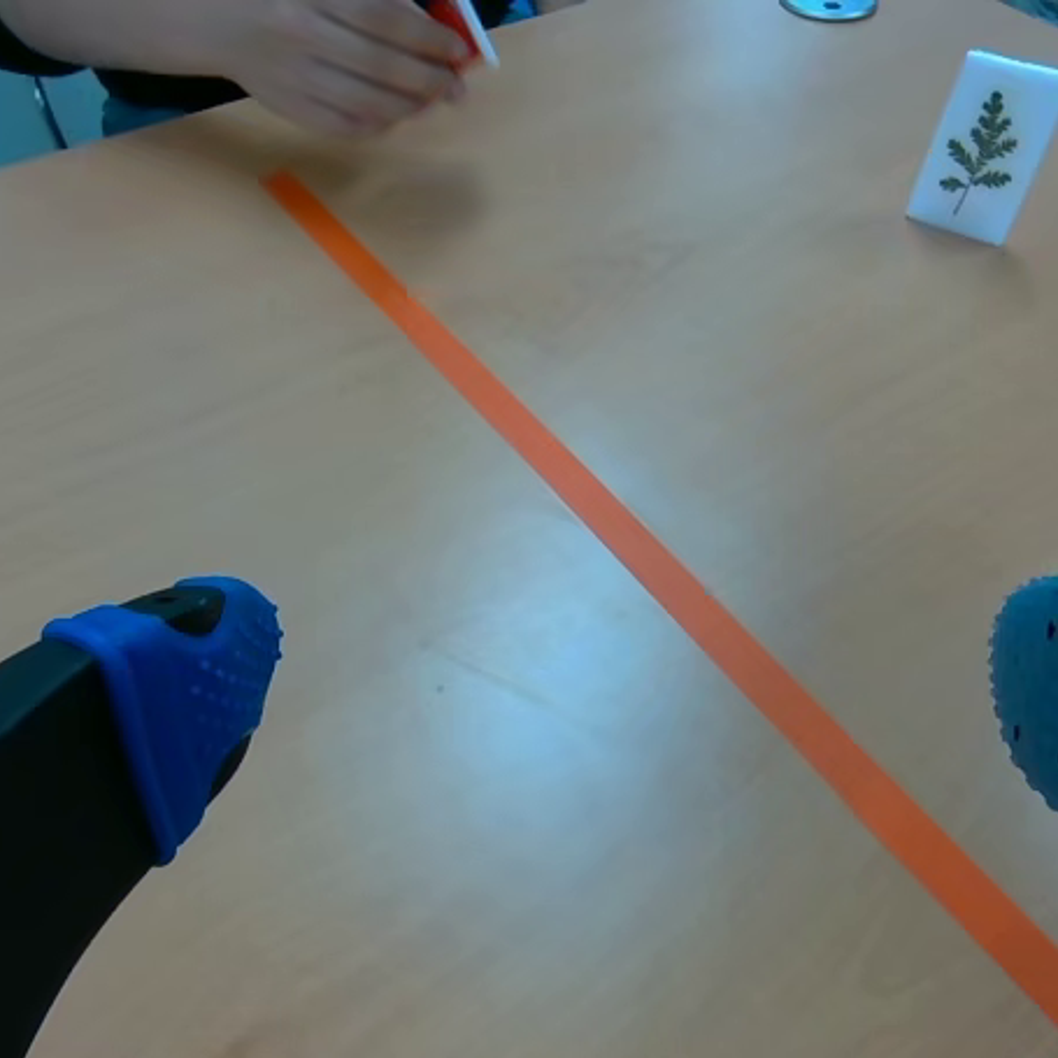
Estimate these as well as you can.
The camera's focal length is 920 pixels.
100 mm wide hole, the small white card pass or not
yes
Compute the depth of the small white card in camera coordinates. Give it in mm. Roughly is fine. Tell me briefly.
Close to 489 mm.
